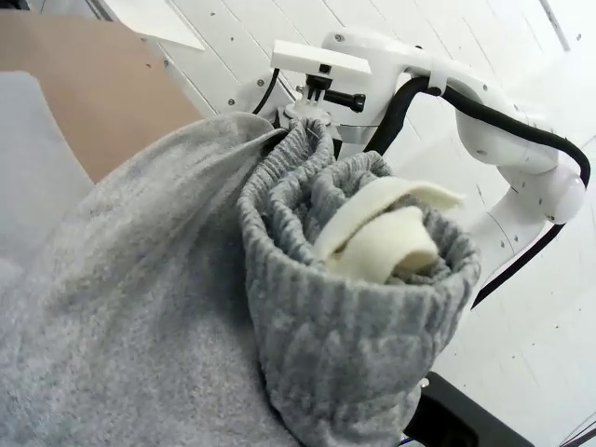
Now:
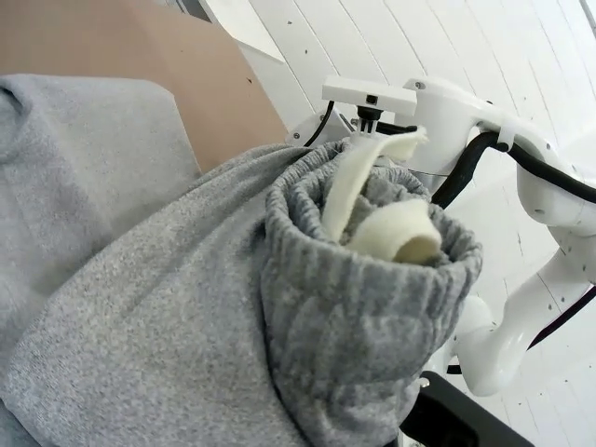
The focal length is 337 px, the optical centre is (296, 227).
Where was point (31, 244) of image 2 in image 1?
out of view
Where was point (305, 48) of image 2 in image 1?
[231, 36]
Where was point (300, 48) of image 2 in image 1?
[225, 37]
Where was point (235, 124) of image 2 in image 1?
[120, 101]
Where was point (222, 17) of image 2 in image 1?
[125, 15]
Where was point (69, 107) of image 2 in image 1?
out of view
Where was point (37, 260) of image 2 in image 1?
out of view
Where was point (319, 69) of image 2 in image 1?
[247, 53]
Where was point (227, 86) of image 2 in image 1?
[117, 70]
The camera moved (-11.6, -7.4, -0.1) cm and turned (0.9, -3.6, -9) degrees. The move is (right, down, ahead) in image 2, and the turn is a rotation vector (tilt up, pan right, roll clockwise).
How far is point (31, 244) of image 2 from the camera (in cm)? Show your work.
In image 1: out of view, so can't triangulate
Estimated depth ≈ 13.4 cm
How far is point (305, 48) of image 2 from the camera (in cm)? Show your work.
In image 1: (231, 36)
Lens distortion: too large to triangulate
Estimated depth ≈ 140.5 cm
